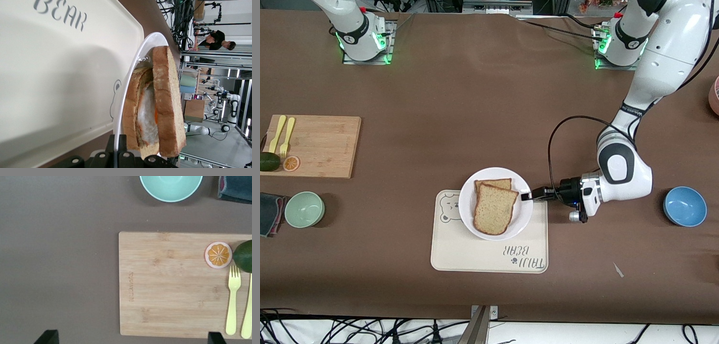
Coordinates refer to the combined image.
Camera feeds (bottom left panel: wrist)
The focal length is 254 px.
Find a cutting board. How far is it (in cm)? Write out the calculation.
Position in the image: (170, 284)
Edge pixels: (195, 337), (197, 233)
Span in the image = √((197 - 195)² + (337 - 233)²) = 104 px
Physical span ≈ 24.1 cm
Depth = focal length × physical span / span in the image = 254 × 24.1 / 104 = 58.9 cm
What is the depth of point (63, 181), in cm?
53.9
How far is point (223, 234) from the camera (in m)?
0.53
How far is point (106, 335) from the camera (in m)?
0.60
